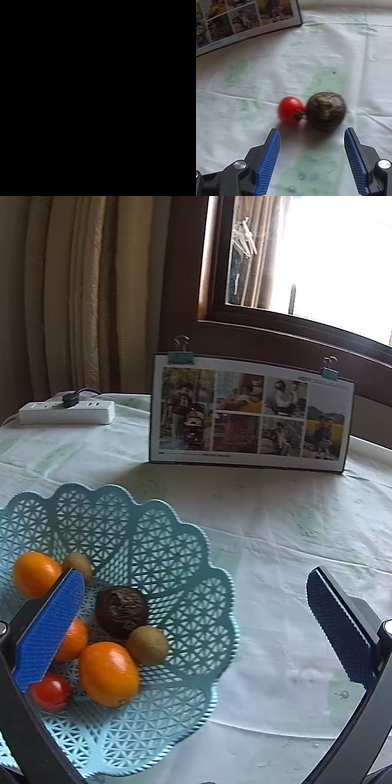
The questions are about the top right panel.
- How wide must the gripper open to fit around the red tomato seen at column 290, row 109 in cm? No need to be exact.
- 3 centimetres
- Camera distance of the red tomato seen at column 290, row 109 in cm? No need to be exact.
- 16 centimetres
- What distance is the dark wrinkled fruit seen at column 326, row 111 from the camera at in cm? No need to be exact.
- 15 centimetres
